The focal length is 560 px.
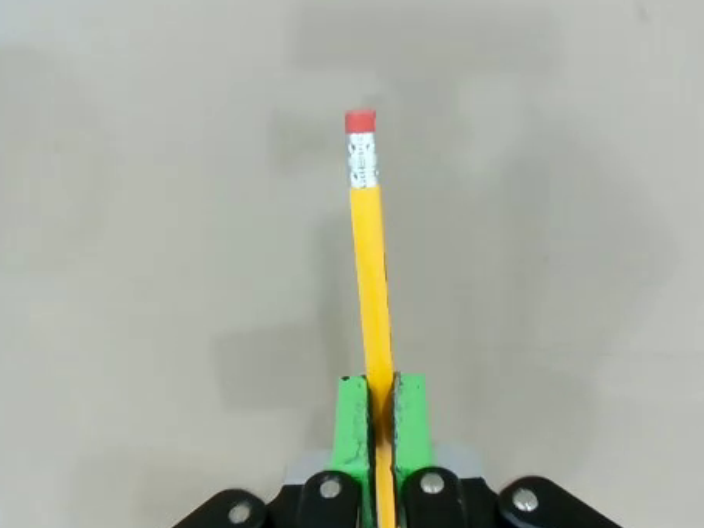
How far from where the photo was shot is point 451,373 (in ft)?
0.60

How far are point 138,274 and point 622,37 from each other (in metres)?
0.17

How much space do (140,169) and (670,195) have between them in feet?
0.56

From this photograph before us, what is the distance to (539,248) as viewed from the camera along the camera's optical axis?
0.17 meters

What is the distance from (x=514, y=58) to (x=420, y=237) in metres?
0.06

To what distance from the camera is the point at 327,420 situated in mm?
189

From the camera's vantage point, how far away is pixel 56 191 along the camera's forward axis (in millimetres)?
170

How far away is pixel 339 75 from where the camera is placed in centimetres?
15.6

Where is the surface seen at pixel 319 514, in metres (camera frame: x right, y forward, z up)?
(-0.006, 0.093, -0.045)

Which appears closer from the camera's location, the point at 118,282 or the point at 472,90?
the point at 472,90

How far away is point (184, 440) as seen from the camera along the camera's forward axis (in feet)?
0.64

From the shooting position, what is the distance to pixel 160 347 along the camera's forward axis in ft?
0.60

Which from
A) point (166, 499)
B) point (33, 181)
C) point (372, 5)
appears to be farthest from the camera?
point (166, 499)

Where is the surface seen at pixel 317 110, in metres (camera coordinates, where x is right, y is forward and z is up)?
(-0.010, 0.159, 0.045)

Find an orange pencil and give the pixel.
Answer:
[369, 279]

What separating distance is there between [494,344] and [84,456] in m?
0.17

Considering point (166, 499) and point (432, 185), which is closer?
point (432, 185)

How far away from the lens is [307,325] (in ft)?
0.59
